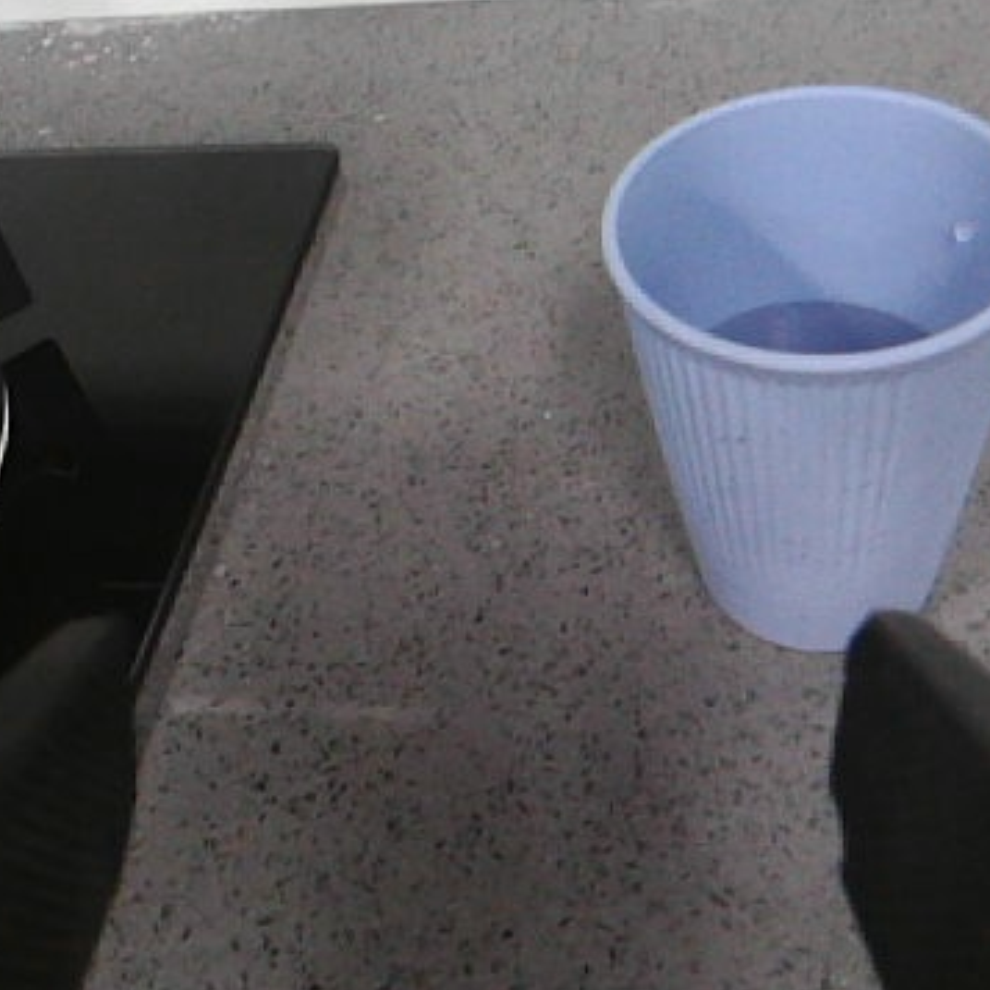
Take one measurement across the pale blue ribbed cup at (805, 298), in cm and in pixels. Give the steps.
Real size ≈ 11.2 cm
Endpoints: (705, 578), (880, 90)
Size in the image = √((880 - 705)² + (578 - 90)²) = 518 px
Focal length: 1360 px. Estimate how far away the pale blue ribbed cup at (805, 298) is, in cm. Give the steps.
Depth = focal length · real size / size in the image = 1360 · 11.2 / 518 = 29.4 cm
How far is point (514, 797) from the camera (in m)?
0.30
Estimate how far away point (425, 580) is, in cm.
34.1
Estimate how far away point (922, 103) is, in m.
0.27
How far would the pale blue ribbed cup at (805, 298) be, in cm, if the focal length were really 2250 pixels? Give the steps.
Depth = focal length · real size / size in the image = 2250 · 11.2 / 518 = 48.6 cm
